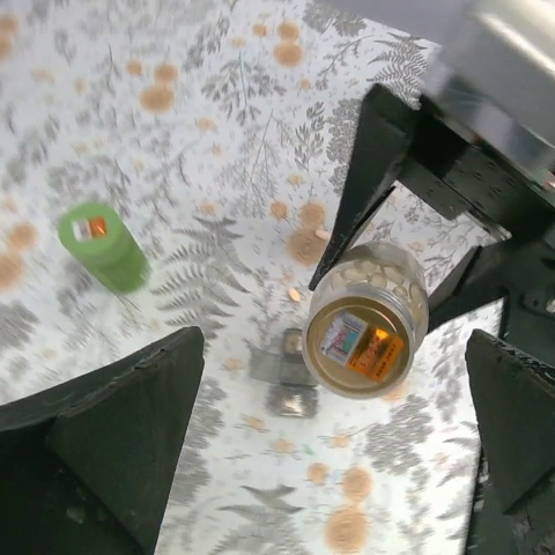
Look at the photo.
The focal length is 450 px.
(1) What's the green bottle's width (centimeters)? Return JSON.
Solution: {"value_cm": 4.9}
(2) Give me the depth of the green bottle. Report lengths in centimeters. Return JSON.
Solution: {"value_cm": 37.3}
